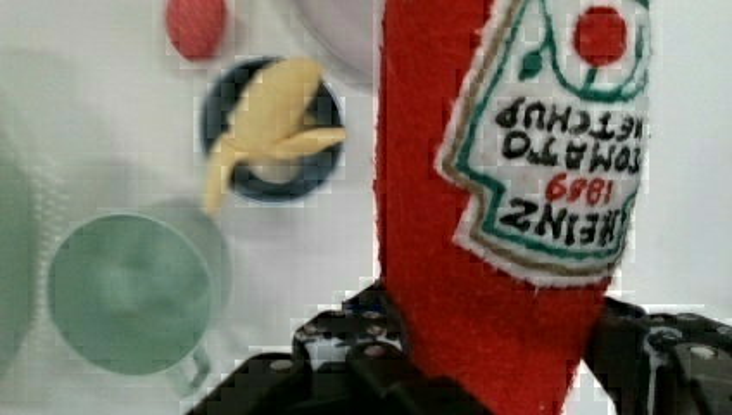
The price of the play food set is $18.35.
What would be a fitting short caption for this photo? Gripper holding a felt ketchup bottle
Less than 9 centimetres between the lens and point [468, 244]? no
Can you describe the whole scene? A black gripper holds a red, felt-like Heinz tomato ketchup bottle with its label upside down. Below it on a pale surface are a green mug, a dark bowl with a yellow banana-like item, and a blurry red object. Parts of a pale pinkish round item and a green object show at the edges.
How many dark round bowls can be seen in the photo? There is one dark round bowl.
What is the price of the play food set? The play food set costs $18.35.
